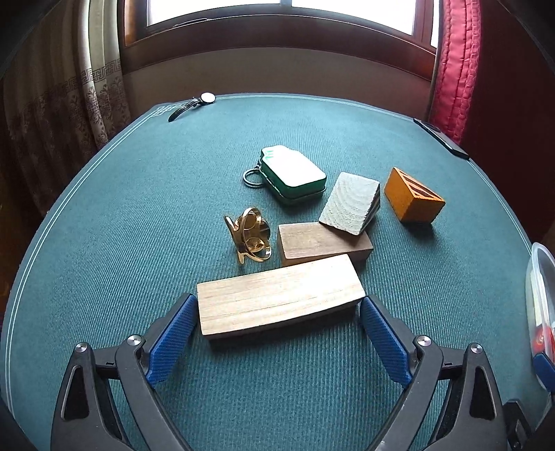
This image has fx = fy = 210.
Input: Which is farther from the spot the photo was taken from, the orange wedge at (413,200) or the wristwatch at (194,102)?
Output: The wristwatch is further.
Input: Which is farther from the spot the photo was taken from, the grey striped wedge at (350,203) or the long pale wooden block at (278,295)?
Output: The grey striped wedge is further.
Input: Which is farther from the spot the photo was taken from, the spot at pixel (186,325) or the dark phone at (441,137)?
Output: The dark phone at (441,137) is further.
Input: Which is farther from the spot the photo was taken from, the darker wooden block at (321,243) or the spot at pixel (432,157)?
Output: The spot at pixel (432,157) is further.
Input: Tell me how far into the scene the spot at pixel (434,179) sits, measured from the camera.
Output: Somewhere near 22.2 centimeters.
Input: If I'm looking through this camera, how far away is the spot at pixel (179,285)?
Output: The camera is 12.4 centimeters from the spot at pixel (179,285).
